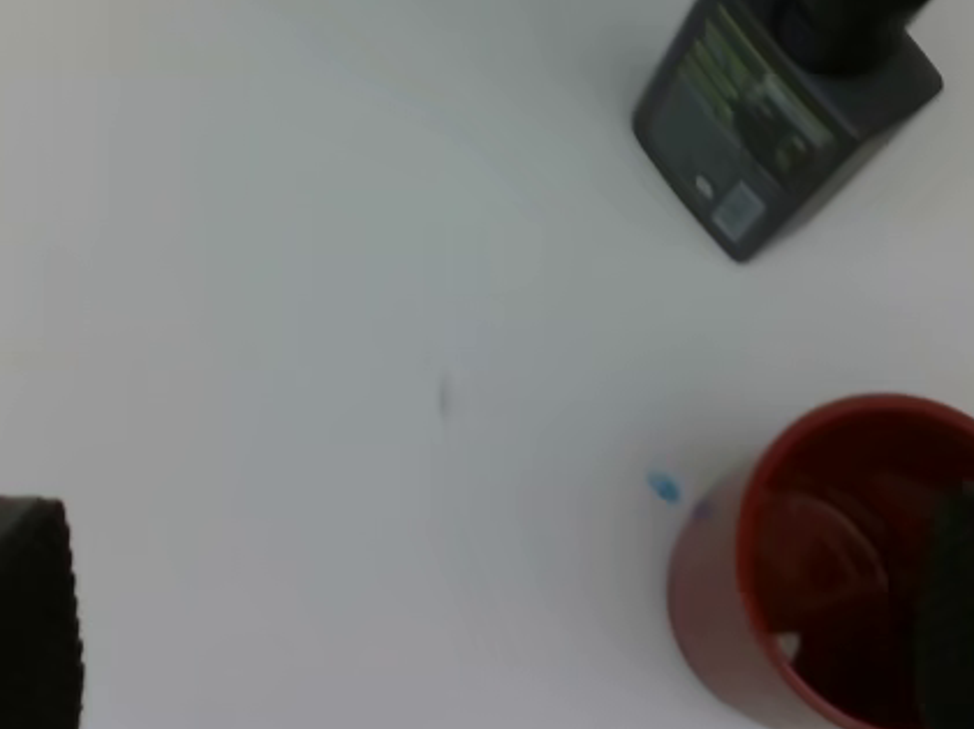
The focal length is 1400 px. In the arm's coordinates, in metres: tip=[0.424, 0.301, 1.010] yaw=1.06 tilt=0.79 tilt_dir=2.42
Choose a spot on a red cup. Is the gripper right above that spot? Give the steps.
Red cup: pixel (850, 568)
Spot straight below the gripper: (253, 672)
Offset right in the image ≈ 0.167 m
Offset up in the image ≈ 0.027 m
Image right, in the arm's axes = (cos(yaw), sin(yaw)) = (cos(1.06), sin(1.06)) = (0.489, 0.872)
Image up, in the arm's axes = (-sin(yaw), cos(yaw)) = (-0.872, 0.489)
Move = offset right × image right + offset up × image up = 0.167 × (0.489, 0.872) + 0.027 × (-0.872, 0.489) = (0.058, 0.159) m
Goal = tip + move = (0.424, 0.301) + (0.058, 0.159) = (0.482, 0.460) m
Distance to move = √(0.058² + 0.159²) = 0.169 m
Lined up (within 0.02 m)? 0.169 ≥ 0.02, so no
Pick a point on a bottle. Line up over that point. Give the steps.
Bottle: pixel (792, 82)
Spot straight below the gripper: (253, 672)
Offset right in the image ≈ 0.121 m
Offset up in the image ≈ 0.136 m
Image right, in the arm's axes = (cos(yaw), sin(yaw)) = (cos(1.06), sin(1.06)) = (0.489, 0.872)
Image up, in the arm's axes = (-sin(yaw), cos(yaw)) = (-0.872, 0.489)
Move = offset right × image right + offset up × image up = 0.121 × (0.489, 0.872) + 0.136 × (-0.872, 0.489) = (-0.059, 0.172) m
Goal = tip + move = (0.424, 0.301) + (-0.059, 0.172) = (0.365, 0.473) m
Distance to move = √((-0.059)² + 0.172²) = 0.182 m
Lined up before the move (within 0.02 m)? 0.182 ≥ 0.02, so no
